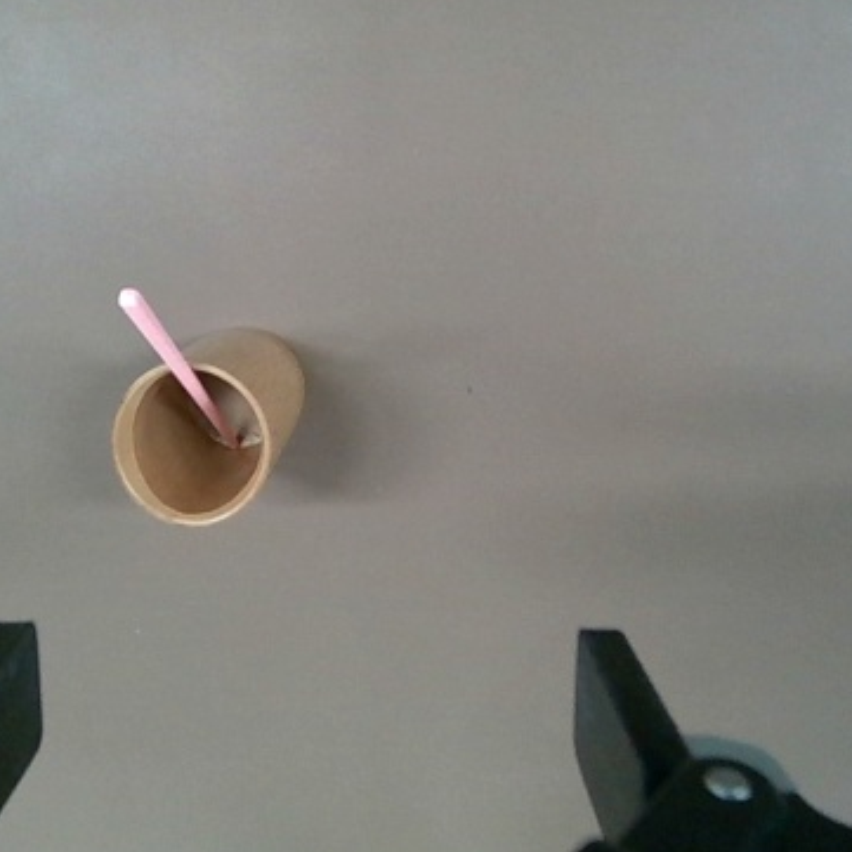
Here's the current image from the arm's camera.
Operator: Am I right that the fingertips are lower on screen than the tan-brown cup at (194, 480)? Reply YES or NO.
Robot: YES.
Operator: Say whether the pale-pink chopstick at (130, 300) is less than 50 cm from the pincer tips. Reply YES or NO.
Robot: YES
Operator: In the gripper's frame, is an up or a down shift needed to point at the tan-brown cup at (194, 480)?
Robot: Go down.
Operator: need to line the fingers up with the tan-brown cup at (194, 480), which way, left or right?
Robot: Left, no doubt.
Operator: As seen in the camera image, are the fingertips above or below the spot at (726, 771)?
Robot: The fingertips appear above the spot at (726, 771) in the camera image.
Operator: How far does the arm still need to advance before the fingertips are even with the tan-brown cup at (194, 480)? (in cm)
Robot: 35.2 cm or so.
